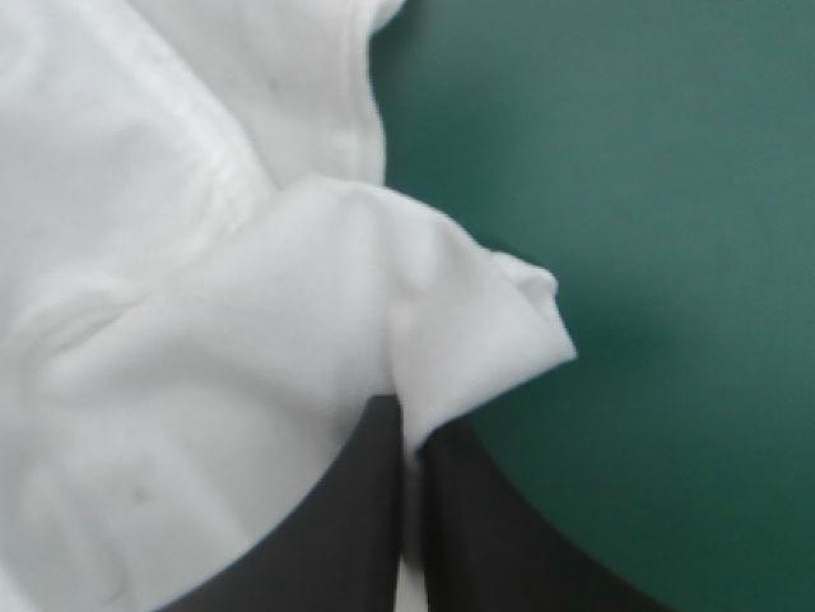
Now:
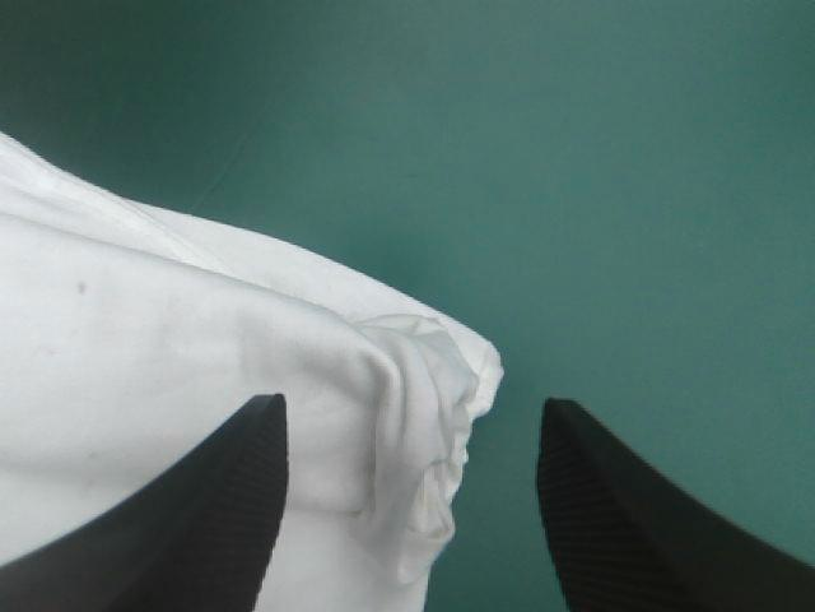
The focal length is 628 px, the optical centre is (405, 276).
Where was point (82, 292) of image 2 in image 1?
out of view
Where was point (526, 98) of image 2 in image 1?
out of view
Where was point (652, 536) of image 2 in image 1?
on the gripper
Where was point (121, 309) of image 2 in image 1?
out of view
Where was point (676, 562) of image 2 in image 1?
on the gripper
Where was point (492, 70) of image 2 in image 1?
out of view
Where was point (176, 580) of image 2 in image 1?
on the gripper
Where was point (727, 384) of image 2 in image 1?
[664, 216]
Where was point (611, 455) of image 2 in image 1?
on the gripper
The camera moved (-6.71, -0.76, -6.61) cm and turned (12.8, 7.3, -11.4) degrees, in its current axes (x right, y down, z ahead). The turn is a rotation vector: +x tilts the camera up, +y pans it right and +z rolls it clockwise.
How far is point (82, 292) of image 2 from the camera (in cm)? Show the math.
In image 1: out of view, so can't triangulate
Depth ≈ 16.3 cm
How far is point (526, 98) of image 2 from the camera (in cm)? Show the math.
In image 1: out of view, so can't triangulate
Depth ≈ 19.5 cm
